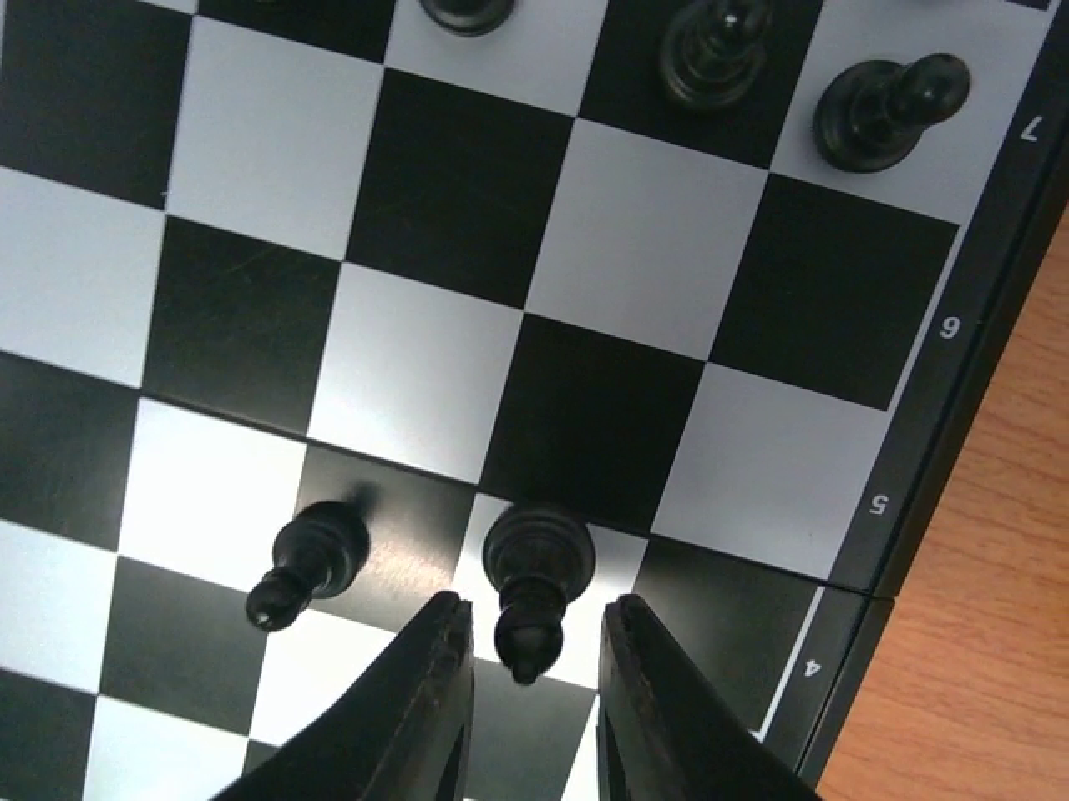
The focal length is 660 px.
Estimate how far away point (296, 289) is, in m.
0.111
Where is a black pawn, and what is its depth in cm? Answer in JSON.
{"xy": [874, 112], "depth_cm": 9.1}
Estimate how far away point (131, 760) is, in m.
0.132
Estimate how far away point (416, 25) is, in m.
0.101
